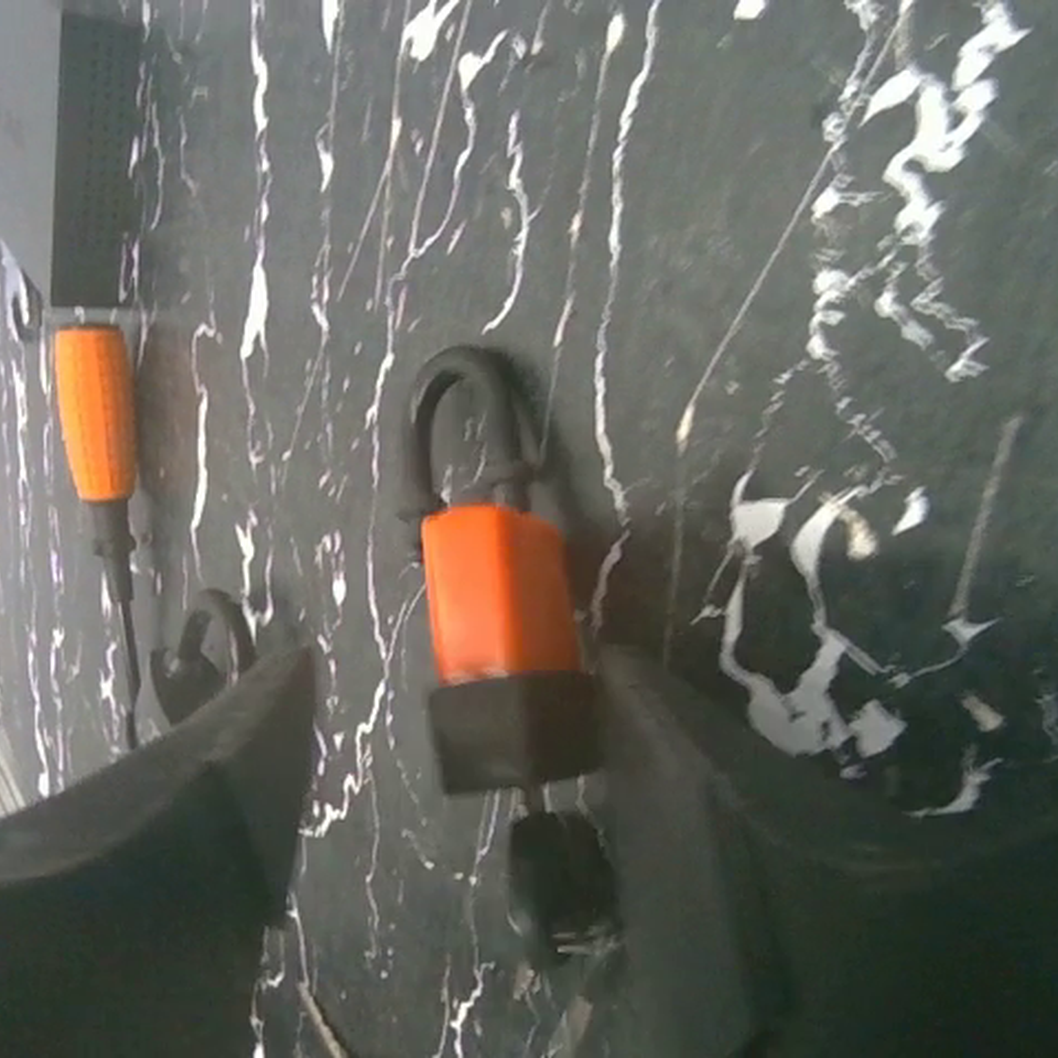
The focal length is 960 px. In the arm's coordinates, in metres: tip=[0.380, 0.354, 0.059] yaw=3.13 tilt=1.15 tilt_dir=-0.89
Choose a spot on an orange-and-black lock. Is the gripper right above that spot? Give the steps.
Orange-and-black lock: at (519, 695)
Where the gripper would land: (459, 646)
Error right in the picture ≈ 0.012 m
Error up in the picture ≈ -0.006 m
Picture right, in the arm's axes = (cos(yaw), sin(yaw)) = (cos(3.13), sin(3.13)) = (-1.000, 0.012)
Picture up, in the arm's axes = (-sin(yaw), cos(yaw)) = (-0.012, -1.000)
Move = error right · picture right + error up · picture up = 0.012 · (-1.000, 0.012) + (-0.006) · (-0.012, -1.000) = (-0.012, 0.006) m
Goal = tip + move = (0.380, 0.354) + (-0.012, 0.006) = (0.368, 0.360) m
Distance to move = √((-0.012)² + 0.006²) = 0.013 m
Lined up (within 0.02 m)? 0.013 < 0.02, so yes
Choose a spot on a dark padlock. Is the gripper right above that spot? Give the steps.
Dark padlock: at (186, 677)
Where the gripper would land: (459, 646)
Error right in the picture ≈ -0.172 m
Error up in the picture ≈ -0.041 m
Picture right, in the arm's axes = (cos(yaw), sin(yaw)) = (cos(3.13), sin(3.13)) = (-1.000, 0.012)
Picture up, in the arm's axes = (-sin(yaw), cos(yaw)) = (-0.012, -1.000)
Move = error right · picture right + error up · picture up = -0.172 · (-1.000, 0.012) + (-0.041) · (-0.012, -1.000) = (0.172, 0.039) m
Goal = tip + move = (0.380, 0.354) + (0.172, 0.039) = (0.552, 0.393) m
Distance to move = √(0.172² + 0.039²) = 0.176 m
Lined up (within 0.02 m)? 0.176 ≥ 0.02, so no
